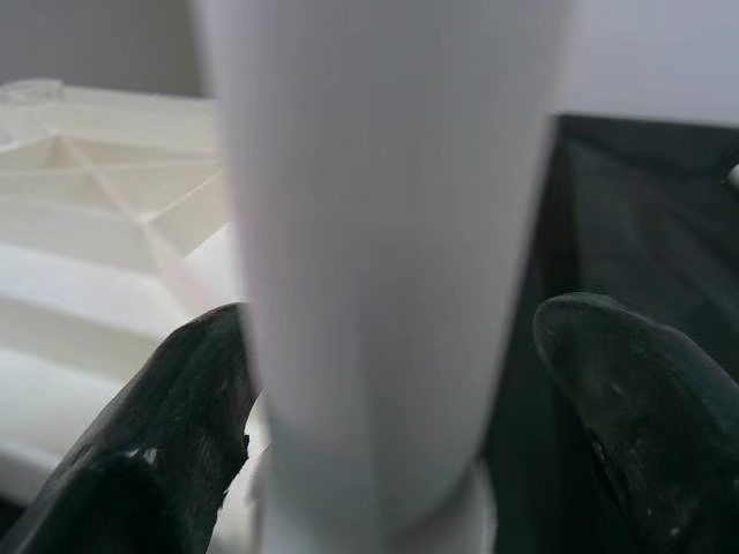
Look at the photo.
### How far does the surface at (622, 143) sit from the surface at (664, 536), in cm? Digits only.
35.5

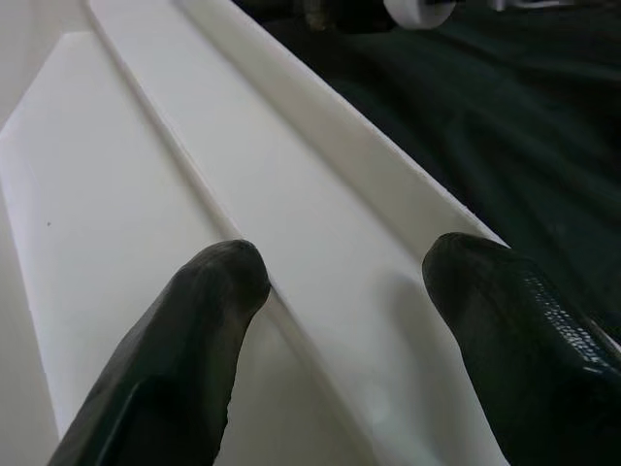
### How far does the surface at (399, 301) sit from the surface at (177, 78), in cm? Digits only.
14.8

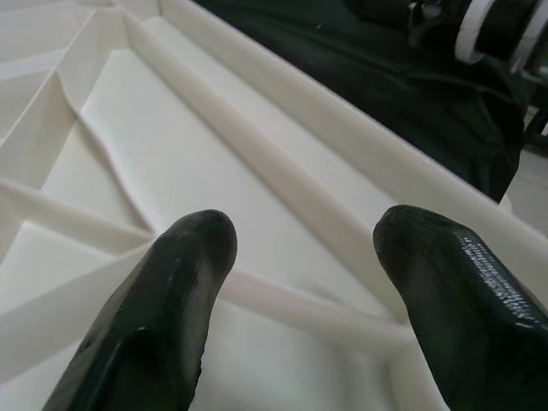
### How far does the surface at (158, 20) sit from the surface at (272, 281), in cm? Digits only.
24.3

